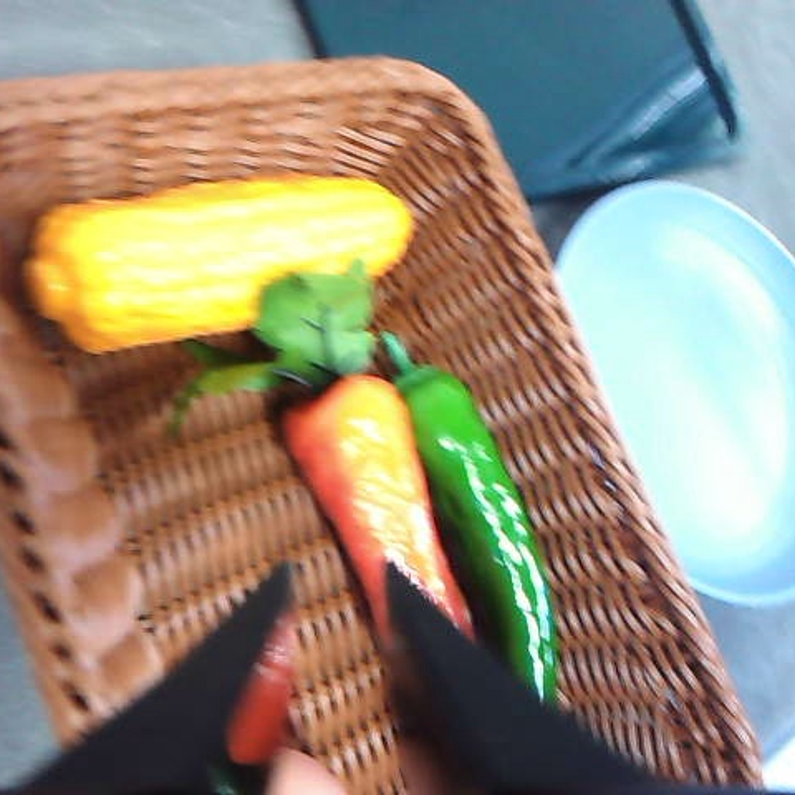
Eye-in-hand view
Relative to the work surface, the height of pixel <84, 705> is 6.0 centimeters.
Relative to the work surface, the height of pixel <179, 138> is 4.7 centimeters.
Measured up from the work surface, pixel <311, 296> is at 5.2 centimeters.
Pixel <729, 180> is 0.0 centimeters above the work surface.
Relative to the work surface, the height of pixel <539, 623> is 3.9 centimeters.
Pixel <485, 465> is 4.5 centimeters above the work surface.
